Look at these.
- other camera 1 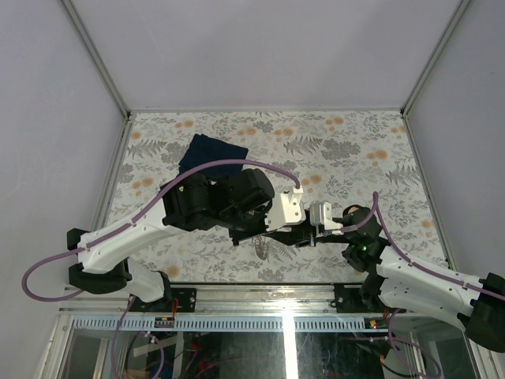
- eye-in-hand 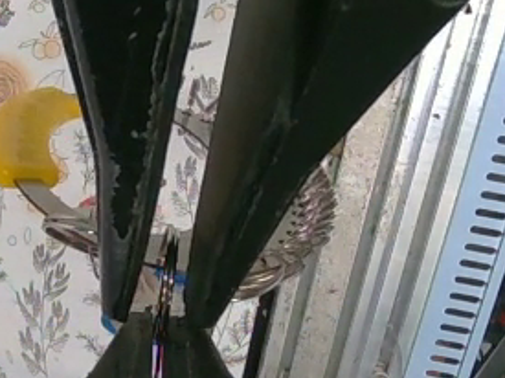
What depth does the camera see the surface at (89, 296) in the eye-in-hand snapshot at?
45.6 cm
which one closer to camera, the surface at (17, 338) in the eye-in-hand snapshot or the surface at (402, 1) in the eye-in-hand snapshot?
the surface at (402, 1) in the eye-in-hand snapshot
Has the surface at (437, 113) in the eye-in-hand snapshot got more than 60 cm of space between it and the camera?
no
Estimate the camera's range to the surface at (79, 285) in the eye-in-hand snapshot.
45.4 cm
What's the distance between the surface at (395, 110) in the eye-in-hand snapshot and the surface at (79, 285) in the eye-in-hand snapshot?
22.3 cm
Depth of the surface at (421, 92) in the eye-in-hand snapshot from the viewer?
42.0 cm
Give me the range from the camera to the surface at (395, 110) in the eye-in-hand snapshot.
42.3 cm
